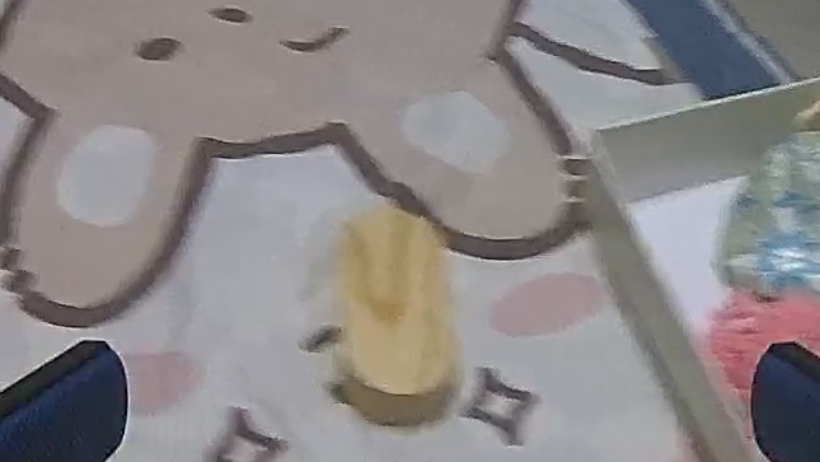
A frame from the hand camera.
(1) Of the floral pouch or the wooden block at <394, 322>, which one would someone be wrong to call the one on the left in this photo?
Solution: The floral pouch.
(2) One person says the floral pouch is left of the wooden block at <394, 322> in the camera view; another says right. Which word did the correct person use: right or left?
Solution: Right.
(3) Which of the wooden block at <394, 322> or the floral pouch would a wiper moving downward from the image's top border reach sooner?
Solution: The floral pouch.
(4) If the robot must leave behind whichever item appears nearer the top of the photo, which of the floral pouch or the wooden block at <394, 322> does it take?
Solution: The wooden block.
